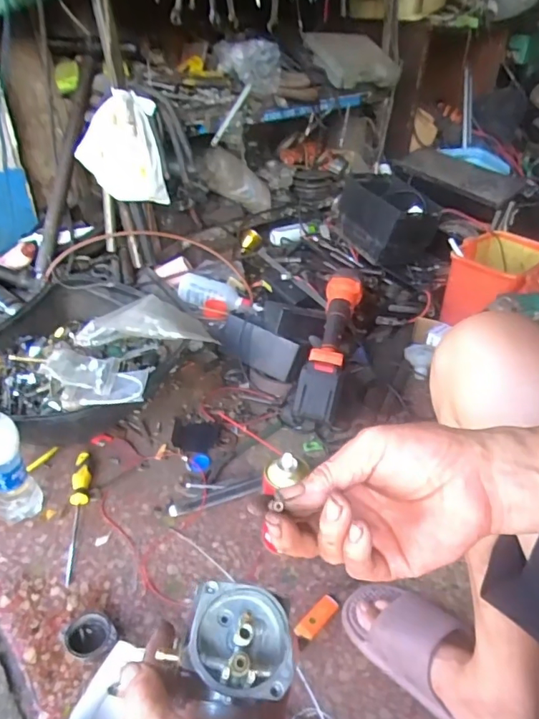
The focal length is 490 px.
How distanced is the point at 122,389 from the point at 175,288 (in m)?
0.504

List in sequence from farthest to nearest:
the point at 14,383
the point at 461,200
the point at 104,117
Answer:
the point at 461,200
the point at 104,117
the point at 14,383

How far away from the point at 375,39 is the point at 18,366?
4.486 ft

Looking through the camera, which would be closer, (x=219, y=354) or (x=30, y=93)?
(x=219, y=354)

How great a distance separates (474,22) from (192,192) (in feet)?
3.233

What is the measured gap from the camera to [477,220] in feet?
3.892

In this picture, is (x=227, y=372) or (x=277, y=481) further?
(x=227, y=372)

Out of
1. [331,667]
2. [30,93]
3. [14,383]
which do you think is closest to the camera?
[331,667]

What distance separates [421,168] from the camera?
1301 mm

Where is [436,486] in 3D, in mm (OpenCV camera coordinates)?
(92, 70, 268)

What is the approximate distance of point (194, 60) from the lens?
52.53 inches

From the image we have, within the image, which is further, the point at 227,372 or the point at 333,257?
the point at 333,257

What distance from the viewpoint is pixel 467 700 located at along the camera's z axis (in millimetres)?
507

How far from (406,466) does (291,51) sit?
1406 mm

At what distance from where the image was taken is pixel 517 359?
0.439 metres

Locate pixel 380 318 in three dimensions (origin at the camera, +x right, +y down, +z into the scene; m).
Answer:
(0.252, -0.093, 1.107)

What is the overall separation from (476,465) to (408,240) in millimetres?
1001

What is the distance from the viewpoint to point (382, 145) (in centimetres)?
166.1

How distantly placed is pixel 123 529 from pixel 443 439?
638 millimetres

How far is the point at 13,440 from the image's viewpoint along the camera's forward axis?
0.704 metres

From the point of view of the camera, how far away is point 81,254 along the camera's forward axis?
3.975ft

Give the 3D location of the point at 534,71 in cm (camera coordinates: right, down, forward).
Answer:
(98.4, -106.9, 182.3)

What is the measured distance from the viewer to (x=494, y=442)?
28.0 cm
